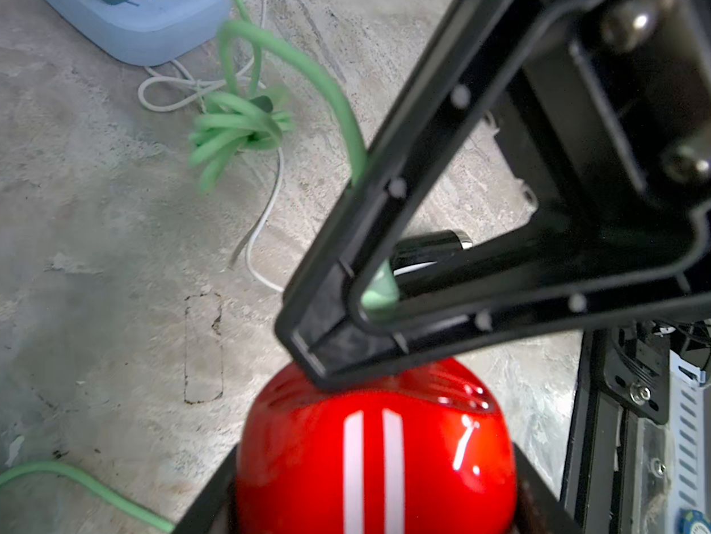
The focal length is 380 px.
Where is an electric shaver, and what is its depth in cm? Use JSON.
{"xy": [374, 471], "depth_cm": 6.6}
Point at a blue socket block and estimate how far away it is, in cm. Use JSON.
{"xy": [121, 28], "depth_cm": 22.5}
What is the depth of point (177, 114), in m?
0.24
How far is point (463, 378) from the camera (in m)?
0.08
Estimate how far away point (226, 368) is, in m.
0.20
